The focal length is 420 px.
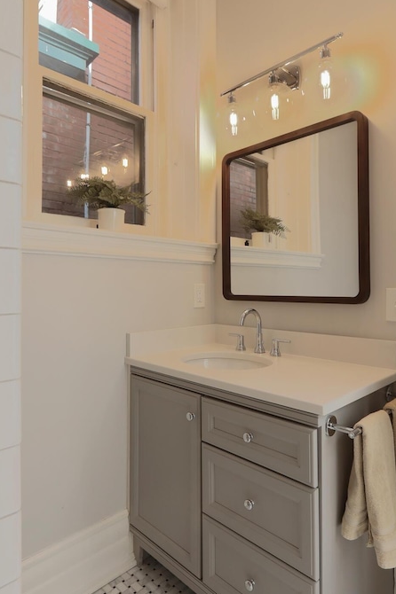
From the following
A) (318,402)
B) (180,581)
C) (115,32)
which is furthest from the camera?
(115,32)

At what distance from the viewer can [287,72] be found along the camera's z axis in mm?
1759

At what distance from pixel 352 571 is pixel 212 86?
214 cm

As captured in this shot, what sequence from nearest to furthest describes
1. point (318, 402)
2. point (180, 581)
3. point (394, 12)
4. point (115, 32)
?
point (318, 402), point (394, 12), point (180, 581), point (115, 32)

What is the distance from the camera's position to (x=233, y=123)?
1.95 metres

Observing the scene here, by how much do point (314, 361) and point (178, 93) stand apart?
1.54 m

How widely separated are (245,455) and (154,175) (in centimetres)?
146

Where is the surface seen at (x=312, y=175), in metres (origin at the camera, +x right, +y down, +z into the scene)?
(0.48, -0.51, 1.69)

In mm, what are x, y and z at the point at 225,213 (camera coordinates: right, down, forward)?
(143, -425, 2060)

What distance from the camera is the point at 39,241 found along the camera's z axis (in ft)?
4.97

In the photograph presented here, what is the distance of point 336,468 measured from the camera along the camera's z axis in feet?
3.85

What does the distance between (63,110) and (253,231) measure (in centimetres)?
102

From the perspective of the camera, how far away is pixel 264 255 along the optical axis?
6.20 feet

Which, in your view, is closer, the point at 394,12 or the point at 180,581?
the point at 394,12

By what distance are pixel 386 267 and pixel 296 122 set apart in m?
0.76

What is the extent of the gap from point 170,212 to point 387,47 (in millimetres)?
1208

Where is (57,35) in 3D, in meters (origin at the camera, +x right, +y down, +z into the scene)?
(-0.64, -1.19, 1.84)

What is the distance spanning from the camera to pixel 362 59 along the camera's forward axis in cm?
152

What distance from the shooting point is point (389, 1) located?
4.70 feet

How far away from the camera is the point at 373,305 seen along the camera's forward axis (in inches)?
60.0

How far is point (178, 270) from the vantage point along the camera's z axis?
1983 millimetres

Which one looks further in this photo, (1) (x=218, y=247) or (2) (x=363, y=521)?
(1) (x=218, y=247)

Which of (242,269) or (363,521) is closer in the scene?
(363,521)
